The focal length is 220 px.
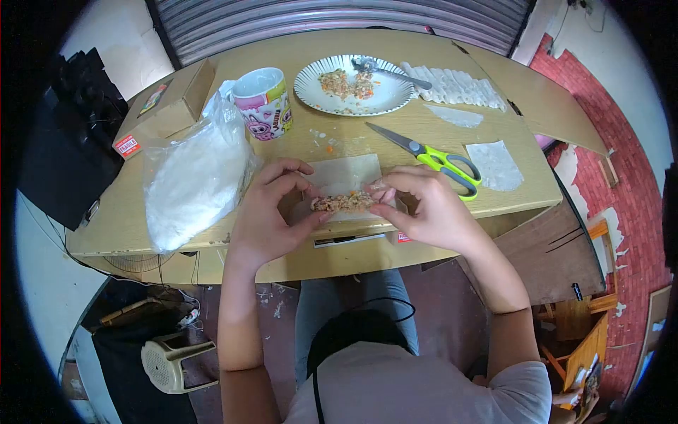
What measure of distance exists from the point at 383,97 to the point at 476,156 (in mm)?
203

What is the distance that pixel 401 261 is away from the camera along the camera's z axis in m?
0.72

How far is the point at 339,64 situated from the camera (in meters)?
0.38

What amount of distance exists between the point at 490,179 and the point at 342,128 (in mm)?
261

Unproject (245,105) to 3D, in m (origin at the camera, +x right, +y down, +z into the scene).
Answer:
(-0.142, -0.154, 0.245)

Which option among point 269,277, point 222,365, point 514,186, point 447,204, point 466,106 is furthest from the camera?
point 269,277

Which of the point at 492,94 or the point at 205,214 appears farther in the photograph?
the point at 492,94

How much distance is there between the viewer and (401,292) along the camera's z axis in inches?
26.01

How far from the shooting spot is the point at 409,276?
114.7 cm

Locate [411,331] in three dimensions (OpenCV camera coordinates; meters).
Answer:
(0.182, 0.331, 0.550)

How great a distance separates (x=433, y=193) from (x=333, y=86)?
0.951 ft

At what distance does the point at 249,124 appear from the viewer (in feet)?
0.93

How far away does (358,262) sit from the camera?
2.367ft

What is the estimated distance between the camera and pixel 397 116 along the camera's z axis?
1.142 ft

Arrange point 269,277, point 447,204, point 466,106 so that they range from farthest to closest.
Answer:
point 269,277 > point 466,106 > point 447,204

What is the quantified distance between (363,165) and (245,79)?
23.4 cm

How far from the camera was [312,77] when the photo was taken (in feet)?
1.17

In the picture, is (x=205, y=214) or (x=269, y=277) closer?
(x=205, y=214)

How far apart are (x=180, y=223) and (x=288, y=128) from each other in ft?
0.74

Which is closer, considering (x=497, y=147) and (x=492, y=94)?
(x=497, y=147)

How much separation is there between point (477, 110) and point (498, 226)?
0.35m

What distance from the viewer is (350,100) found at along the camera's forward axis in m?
0.35

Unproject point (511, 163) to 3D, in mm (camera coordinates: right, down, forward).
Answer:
(315, -104, 322)
